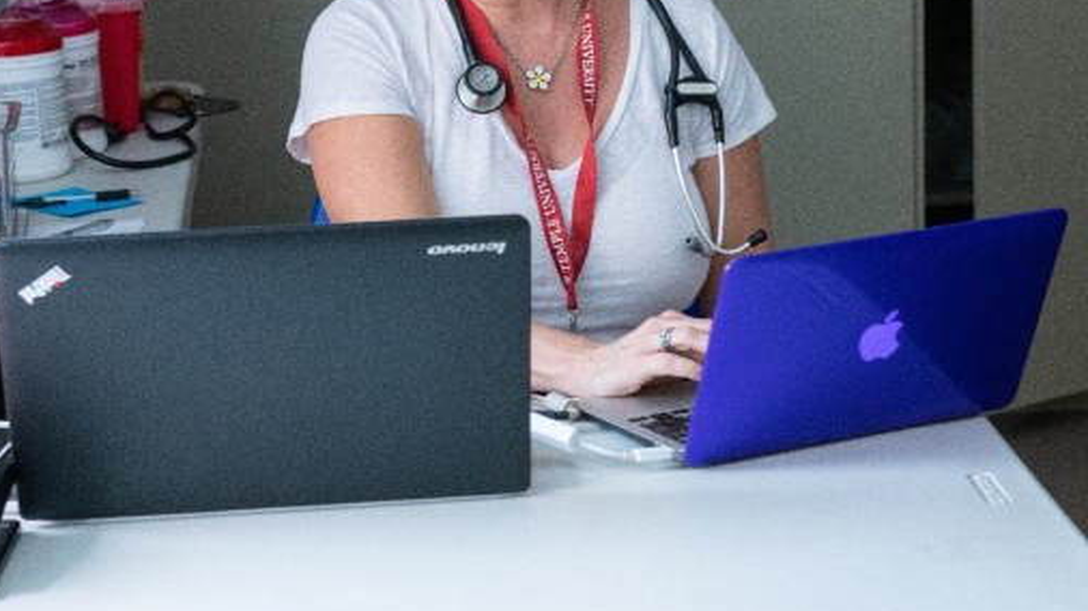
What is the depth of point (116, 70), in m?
2.967
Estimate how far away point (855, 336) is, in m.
1.607
